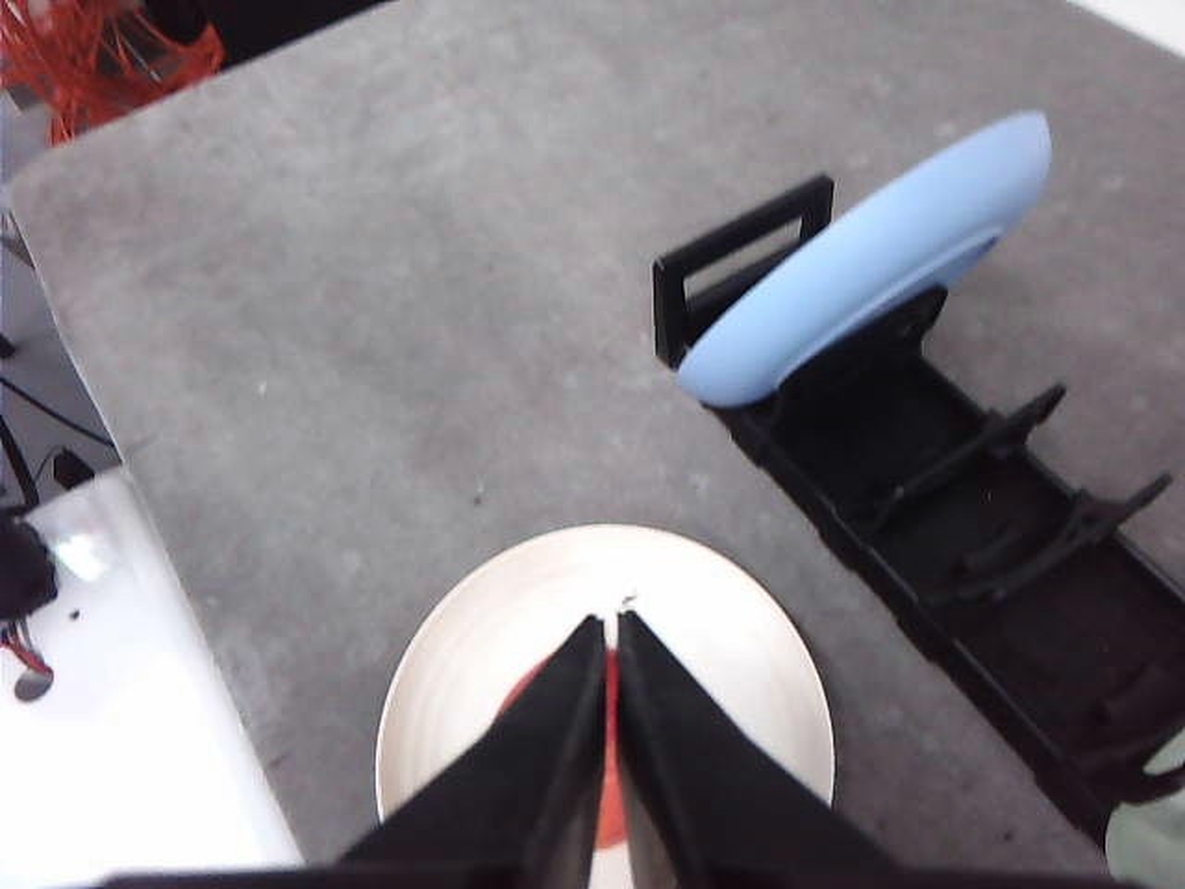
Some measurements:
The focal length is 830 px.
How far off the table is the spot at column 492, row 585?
Roughly 0.020 m.
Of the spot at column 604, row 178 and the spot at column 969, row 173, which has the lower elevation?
The spot at column 604, row 178.
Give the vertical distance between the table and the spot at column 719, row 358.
Roughly 0.116 m.
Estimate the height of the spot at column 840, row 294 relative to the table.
Roughly 0.155 m.
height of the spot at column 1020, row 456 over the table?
Roughly 0.018 m.
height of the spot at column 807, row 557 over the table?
Roughly 0.000 m.
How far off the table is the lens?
Roughly 0.406 m.
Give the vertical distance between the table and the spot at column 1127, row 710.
Roughly 0.016 m.
